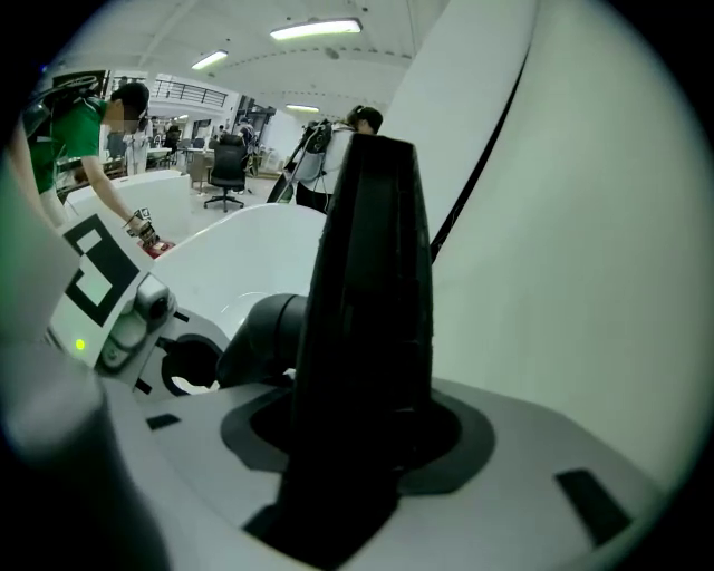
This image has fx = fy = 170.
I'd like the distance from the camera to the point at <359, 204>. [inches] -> ~3.4 in.
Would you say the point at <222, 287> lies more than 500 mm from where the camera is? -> Yes.
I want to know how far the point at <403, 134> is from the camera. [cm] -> ~26.2 cm.
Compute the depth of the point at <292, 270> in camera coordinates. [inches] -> ~38.2 in.
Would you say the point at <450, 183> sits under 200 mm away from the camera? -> No.
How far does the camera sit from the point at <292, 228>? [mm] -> ~972 mm.
